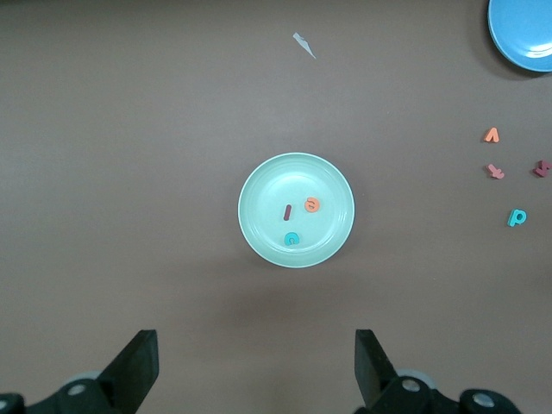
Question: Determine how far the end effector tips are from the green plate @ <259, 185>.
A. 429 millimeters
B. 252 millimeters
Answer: A

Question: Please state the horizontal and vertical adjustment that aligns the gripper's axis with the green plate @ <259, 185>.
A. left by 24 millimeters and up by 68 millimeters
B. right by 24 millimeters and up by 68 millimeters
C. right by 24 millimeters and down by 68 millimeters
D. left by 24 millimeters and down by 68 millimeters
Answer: A

